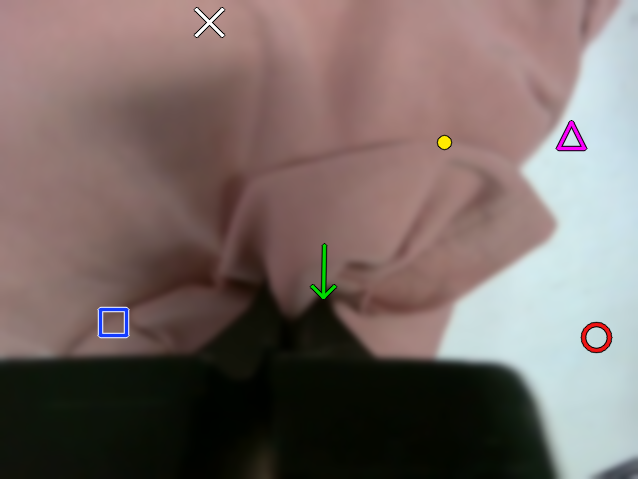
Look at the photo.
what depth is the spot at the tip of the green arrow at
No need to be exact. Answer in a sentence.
The z-distance from the camera to the spot at the tip of the green arrow is 119 millimetres.
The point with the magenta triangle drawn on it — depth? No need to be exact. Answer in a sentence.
The range from the camera to the point with the magenta triangle drawn on it is 193 millimetres.
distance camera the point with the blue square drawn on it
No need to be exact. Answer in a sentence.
The camera is separated from the point with the blue square drawn on it by 158 millimetres.
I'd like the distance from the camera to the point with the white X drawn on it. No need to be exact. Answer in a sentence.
From the lens, the point with the white X drawn on it is about 127 millimetres away.
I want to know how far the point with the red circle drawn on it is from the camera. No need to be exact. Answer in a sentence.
The distance between the lens and the point with the red circle drawn on it is 261 millimetres.
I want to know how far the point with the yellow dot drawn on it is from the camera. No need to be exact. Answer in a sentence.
The point with the yellow dot drawn on it appears at a camera distance of 146 millimetres.
